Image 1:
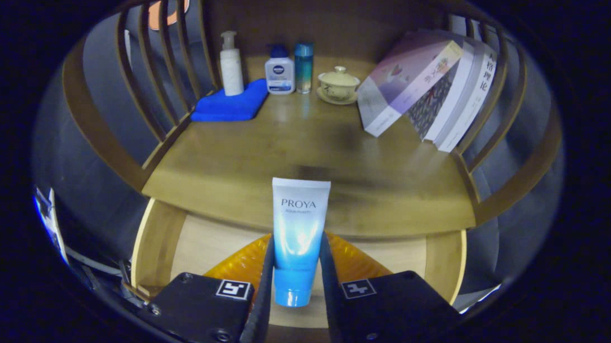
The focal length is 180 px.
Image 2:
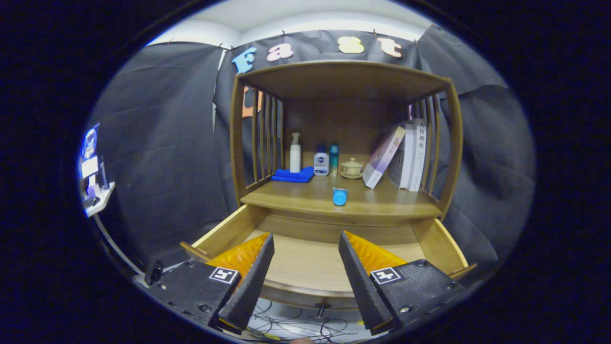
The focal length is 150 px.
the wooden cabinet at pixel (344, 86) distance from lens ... 0.41m.
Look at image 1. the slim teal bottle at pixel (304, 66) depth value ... 0.31m.
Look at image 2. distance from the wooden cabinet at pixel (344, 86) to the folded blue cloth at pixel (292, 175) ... 0.40m.
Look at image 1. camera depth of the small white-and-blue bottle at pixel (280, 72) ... 0.31m.
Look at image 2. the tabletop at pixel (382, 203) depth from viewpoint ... 0.36m.
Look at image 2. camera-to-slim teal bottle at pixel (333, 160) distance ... 0.62m.
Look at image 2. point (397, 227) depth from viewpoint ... 0.41m.
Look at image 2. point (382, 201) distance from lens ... 0.37m.
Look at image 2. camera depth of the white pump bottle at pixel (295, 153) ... 0.62m.
